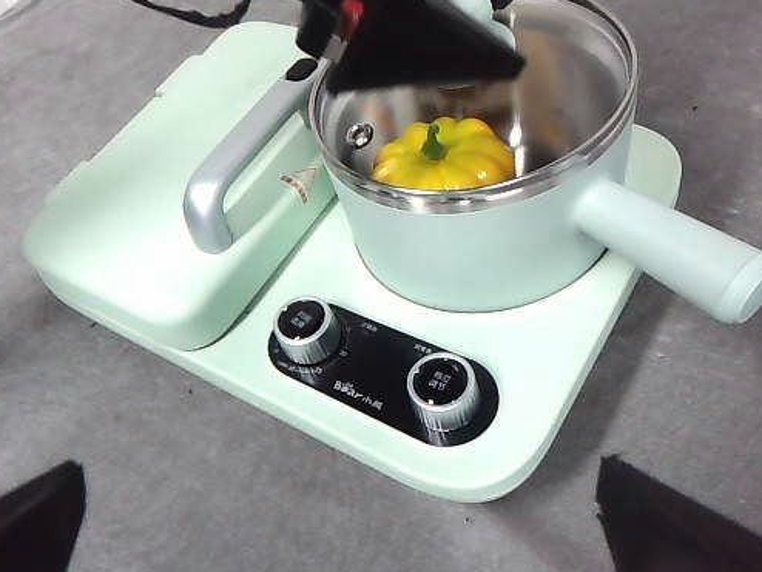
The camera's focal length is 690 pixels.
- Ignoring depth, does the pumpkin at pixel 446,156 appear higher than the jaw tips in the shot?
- Yes.
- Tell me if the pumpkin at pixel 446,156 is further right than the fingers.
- Yes.
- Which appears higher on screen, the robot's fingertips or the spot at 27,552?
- The robot's fingertips.
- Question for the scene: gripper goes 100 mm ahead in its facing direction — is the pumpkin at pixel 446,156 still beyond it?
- Yes.
